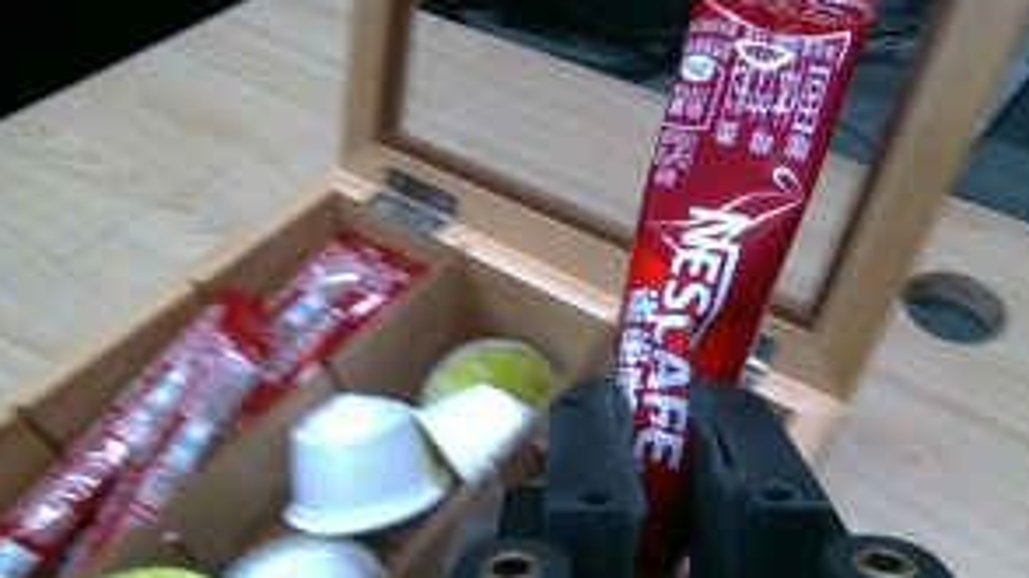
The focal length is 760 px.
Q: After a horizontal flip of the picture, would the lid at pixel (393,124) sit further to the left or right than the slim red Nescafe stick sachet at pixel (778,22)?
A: right
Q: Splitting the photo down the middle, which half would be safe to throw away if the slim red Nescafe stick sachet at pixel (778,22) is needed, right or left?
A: left
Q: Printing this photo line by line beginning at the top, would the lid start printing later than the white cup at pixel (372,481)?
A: no
